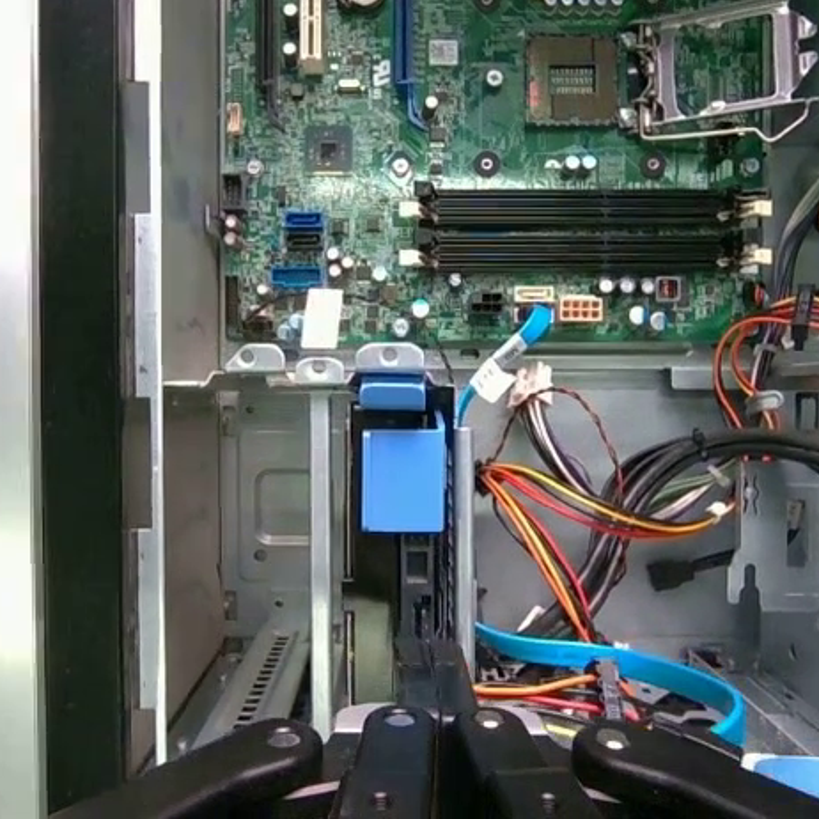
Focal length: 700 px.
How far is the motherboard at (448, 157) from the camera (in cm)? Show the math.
Physical size ≈ 25.1 cm
Edge pixels: (224, 157), (763, 157)
Apparent size = 763 − 224 = 539 px
Distance = focal length × physical size / apparent size = 700 × 25.1 / 539 = 32.6 cm
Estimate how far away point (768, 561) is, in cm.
28.2
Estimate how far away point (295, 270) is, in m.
0.324
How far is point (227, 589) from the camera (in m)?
0.341
